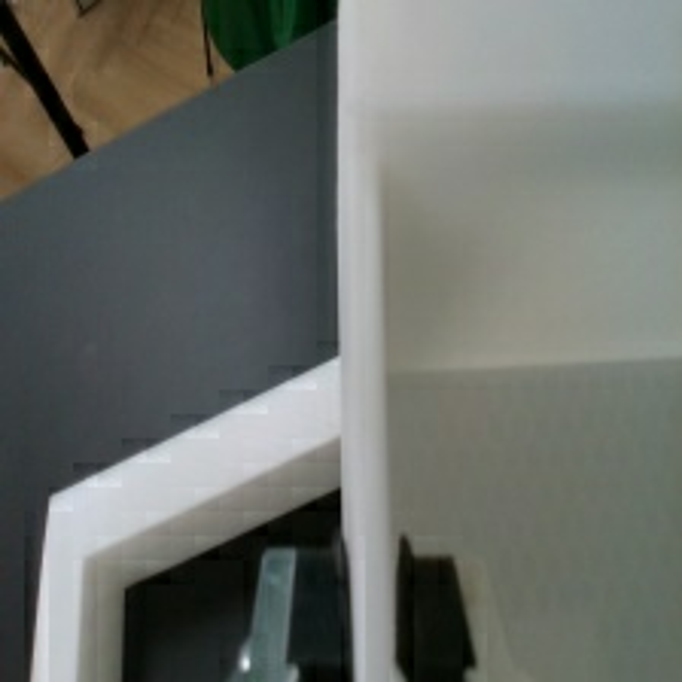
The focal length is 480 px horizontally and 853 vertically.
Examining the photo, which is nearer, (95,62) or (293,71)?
(293,71)

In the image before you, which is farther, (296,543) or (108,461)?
(108,461)

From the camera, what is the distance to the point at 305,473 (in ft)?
0.679

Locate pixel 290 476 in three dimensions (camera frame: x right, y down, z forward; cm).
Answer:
(-2.4, 3.4, 20.5)

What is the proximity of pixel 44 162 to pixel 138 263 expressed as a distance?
1.612 metres

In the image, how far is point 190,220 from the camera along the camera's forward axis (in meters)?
0.282

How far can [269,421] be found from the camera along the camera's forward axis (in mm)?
203

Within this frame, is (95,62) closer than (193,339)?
No

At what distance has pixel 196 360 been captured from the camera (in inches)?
10.01

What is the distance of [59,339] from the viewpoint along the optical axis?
0.912 feet

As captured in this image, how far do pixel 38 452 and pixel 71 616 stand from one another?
0.089 metres

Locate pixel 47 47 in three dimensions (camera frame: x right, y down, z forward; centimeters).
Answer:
(-110.8, -60.2, 178.6)

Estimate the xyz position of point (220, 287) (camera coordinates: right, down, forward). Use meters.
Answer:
(-0.069, -0.015, 0.264)

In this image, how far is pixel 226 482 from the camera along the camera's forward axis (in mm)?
201

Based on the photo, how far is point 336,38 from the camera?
0.978 ft

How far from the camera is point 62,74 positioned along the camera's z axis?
1.724 m

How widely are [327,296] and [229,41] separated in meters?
0.654

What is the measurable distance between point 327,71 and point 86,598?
201mm

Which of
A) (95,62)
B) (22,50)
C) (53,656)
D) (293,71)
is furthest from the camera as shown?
(95,62)

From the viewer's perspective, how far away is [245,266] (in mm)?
264

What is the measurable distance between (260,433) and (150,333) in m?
0.098

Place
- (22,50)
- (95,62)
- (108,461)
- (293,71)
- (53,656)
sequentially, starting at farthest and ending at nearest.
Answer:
1. (95,62)
2. (22,50)
3. (293,71)
4. (108,461)
5. (53,656)

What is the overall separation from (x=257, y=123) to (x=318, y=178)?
0.050m
